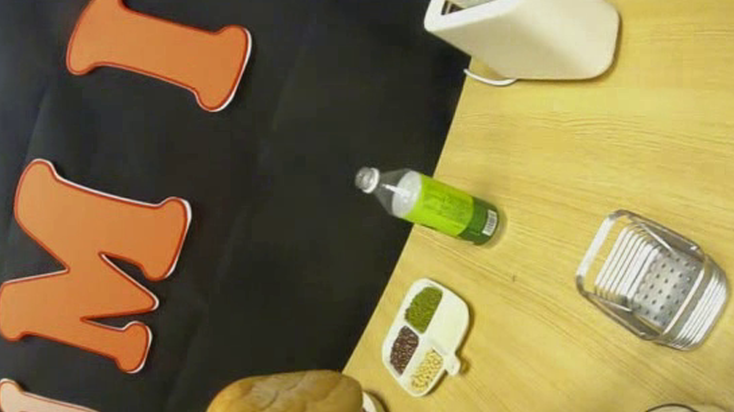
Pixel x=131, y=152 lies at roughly 59.3 cm from the camera.
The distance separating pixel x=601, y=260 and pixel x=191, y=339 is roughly 65.6 cm.
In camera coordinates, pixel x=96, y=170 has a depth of 57.5 cm.
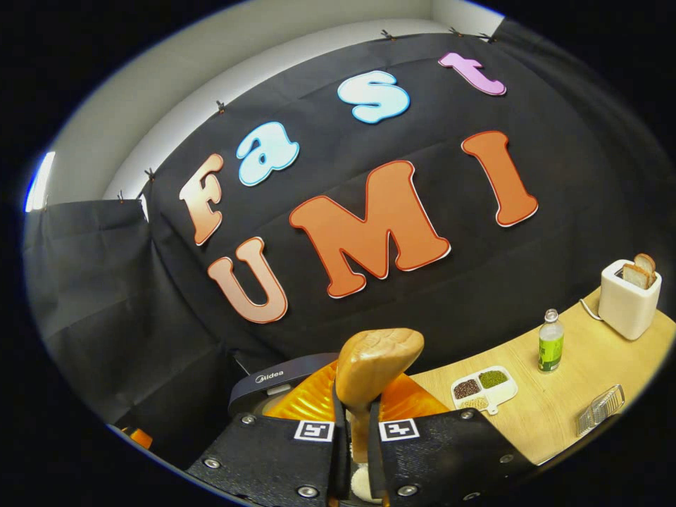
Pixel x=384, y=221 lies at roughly 56.2 cm from the camera.
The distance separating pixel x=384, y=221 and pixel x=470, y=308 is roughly 37.5 cm.
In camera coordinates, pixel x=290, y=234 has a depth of 64.2 cm.
